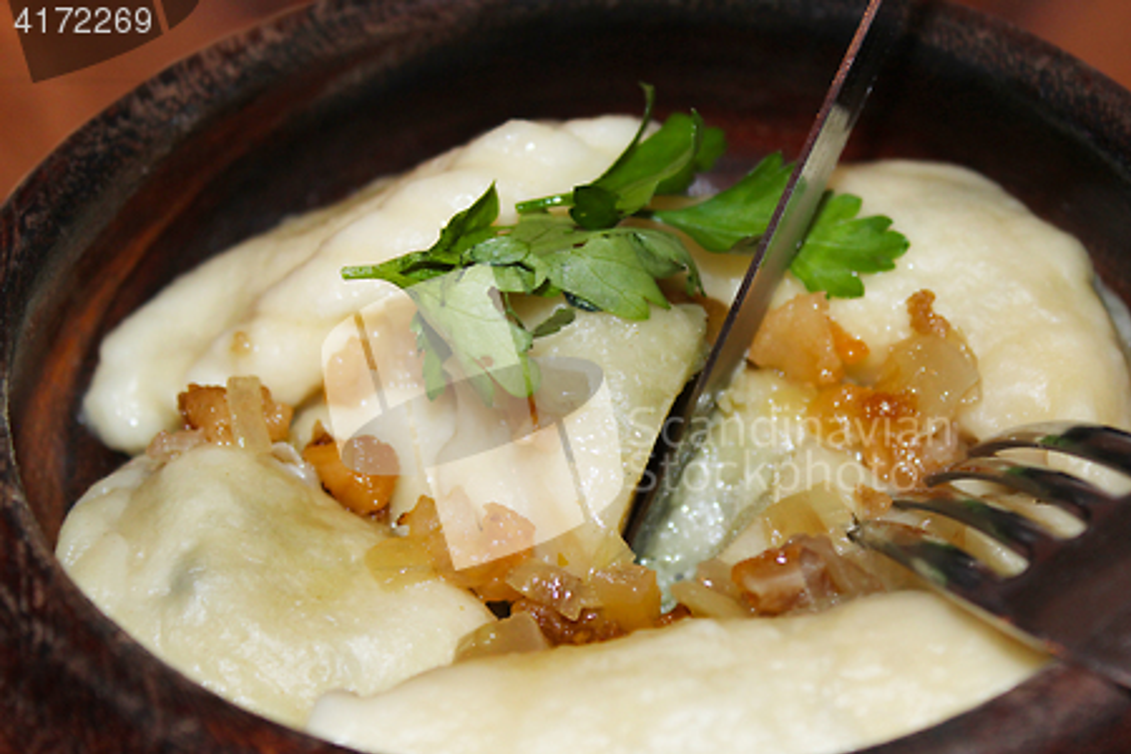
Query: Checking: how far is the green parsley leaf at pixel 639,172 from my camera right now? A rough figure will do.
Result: It's about 140 millimeters away.
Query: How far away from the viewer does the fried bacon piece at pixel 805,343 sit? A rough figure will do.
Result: Roughly 137 millimeters.
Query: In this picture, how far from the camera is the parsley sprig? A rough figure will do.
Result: About 127 millimeters from the camera.
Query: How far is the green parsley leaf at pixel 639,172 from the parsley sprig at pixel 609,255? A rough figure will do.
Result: ~17 millimeters
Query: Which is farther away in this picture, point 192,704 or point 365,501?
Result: point 365,501
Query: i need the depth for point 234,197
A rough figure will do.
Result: Maybe 153 millimeters.
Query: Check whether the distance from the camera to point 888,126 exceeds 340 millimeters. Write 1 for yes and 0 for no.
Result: 0
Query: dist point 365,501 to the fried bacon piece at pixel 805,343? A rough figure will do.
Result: Just about 52 millimeters.
